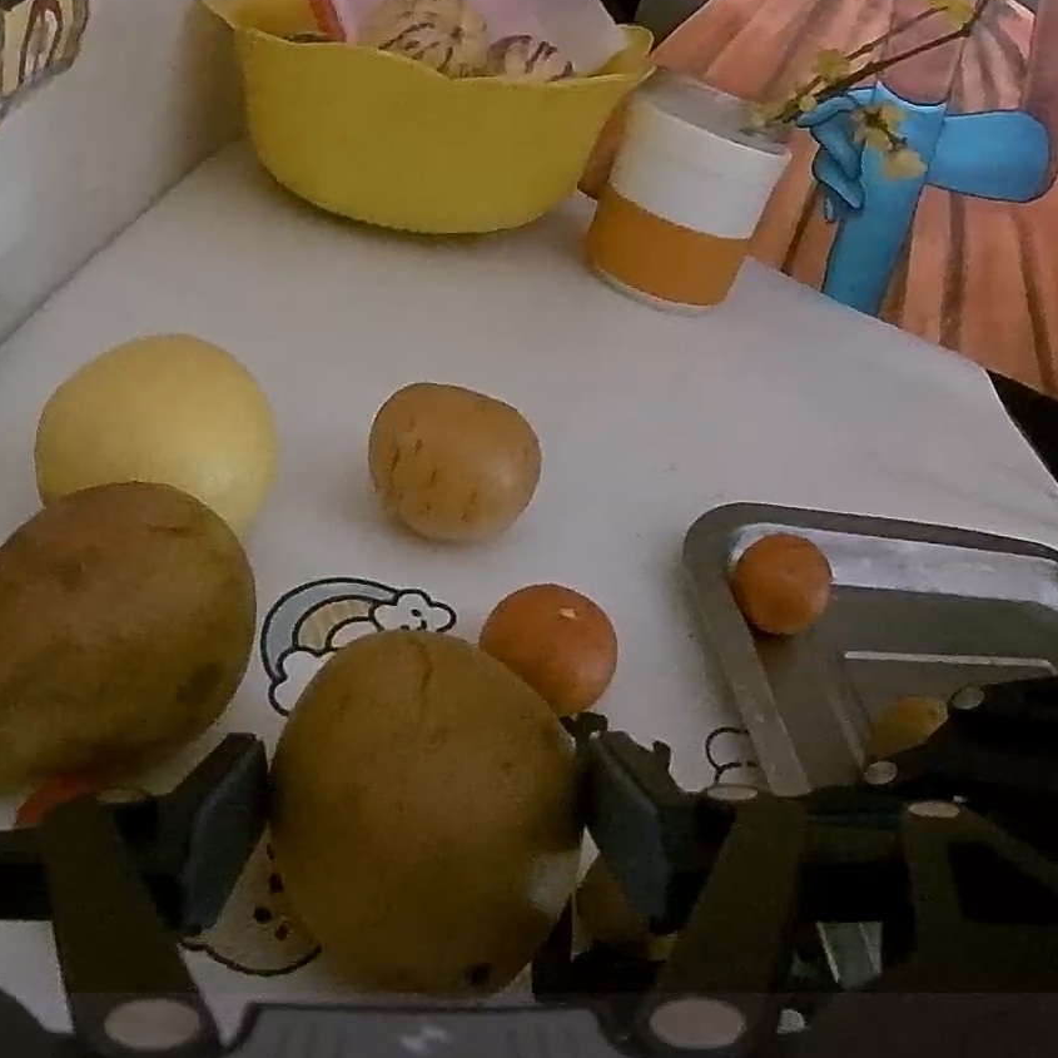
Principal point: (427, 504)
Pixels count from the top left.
Provide the 3D position vector of the orange-and-white cup in the camera's frame, axes x right, y down, z forward, in mm. -> (120, -150, 401)
